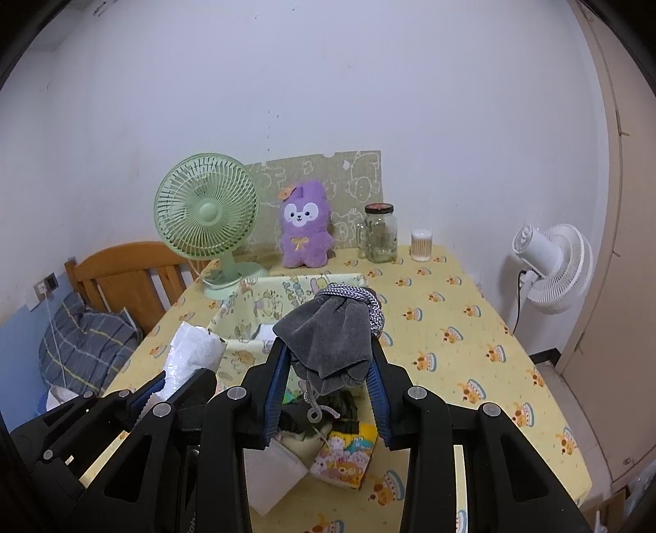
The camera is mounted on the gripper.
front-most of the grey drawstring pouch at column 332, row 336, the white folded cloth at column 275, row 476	The grey drawstring pouch
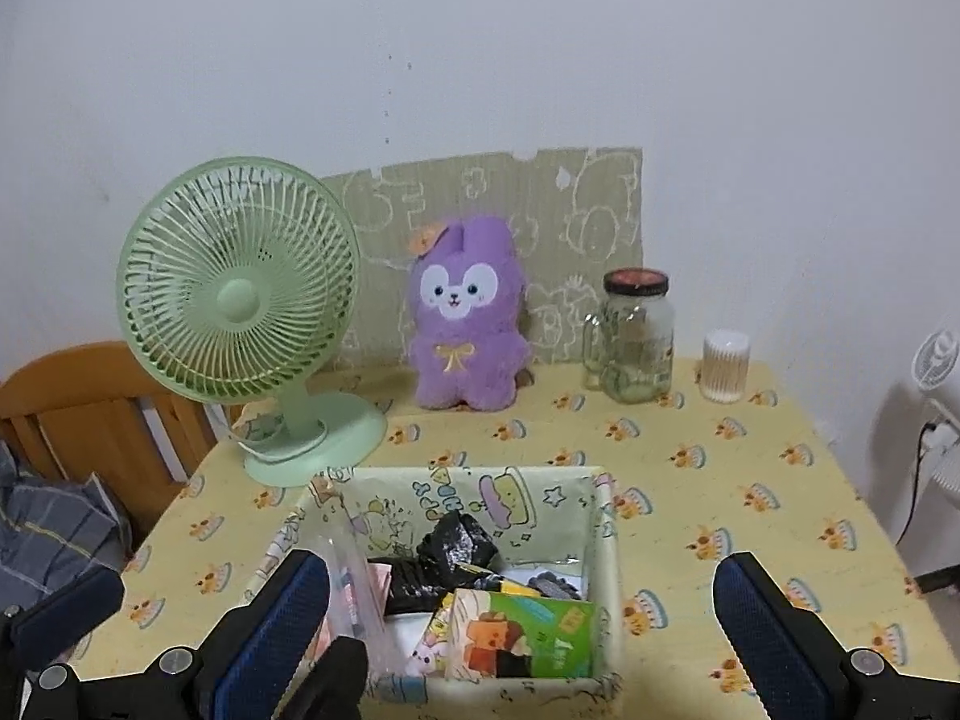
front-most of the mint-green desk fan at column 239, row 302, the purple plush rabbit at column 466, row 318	The mint-green desk fan
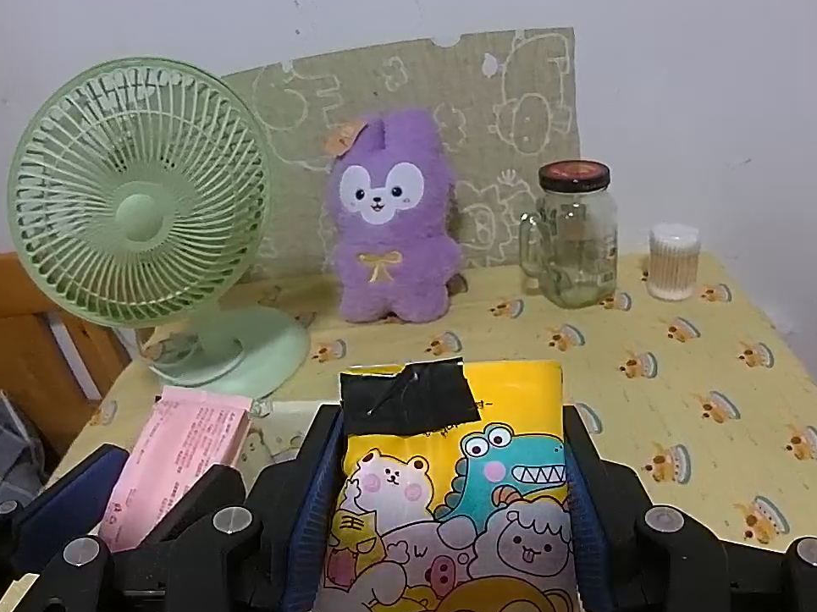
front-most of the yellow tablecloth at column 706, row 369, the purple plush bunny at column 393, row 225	The yellow tablecloth
